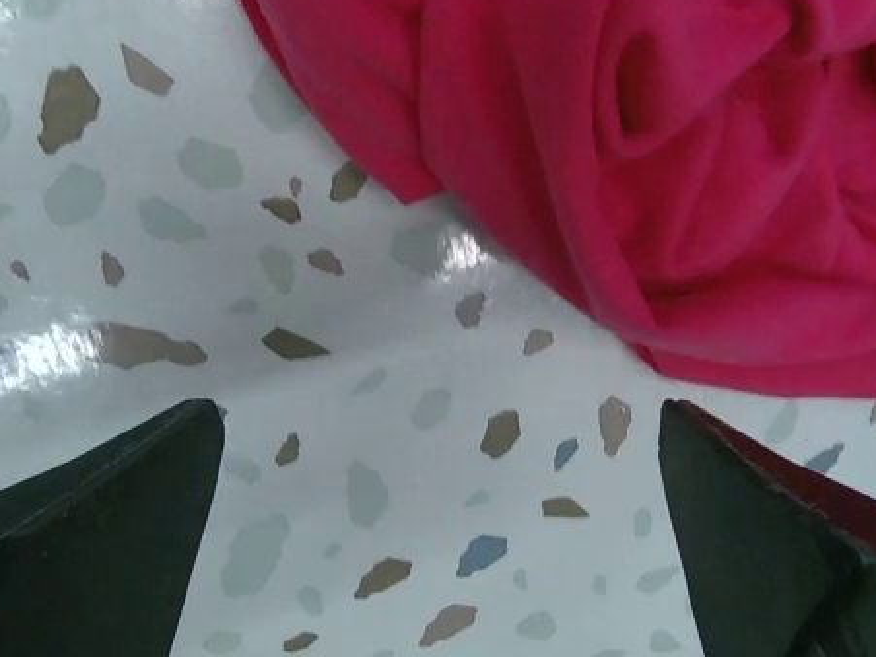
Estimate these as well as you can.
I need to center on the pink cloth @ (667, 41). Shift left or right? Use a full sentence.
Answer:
Compared with the jaws, the pink cloth @ (667, 41) is off to the right.
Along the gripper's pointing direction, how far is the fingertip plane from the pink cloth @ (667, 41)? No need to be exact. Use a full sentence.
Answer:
In the gripper's forward direction, the gap from the tips to the pink cloth @ (667, 41) measures 2 in.
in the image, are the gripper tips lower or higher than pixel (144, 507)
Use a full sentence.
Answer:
The gripper tips are higher in the image.
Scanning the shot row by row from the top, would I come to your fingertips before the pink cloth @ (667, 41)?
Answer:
No.
